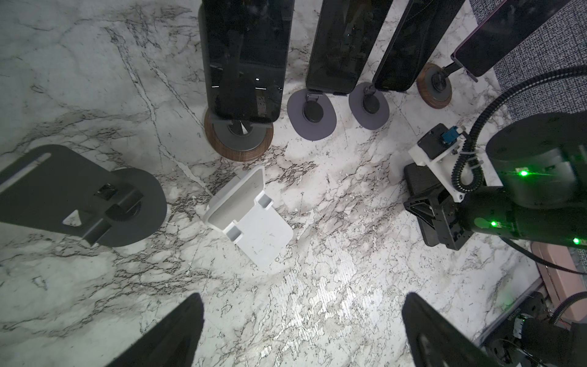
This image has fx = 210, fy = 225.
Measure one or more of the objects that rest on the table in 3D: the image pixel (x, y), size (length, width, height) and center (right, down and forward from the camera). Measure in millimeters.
- white phone stand: [273, 224]; [98, 64, 123]; [-37, 44, 227] mm

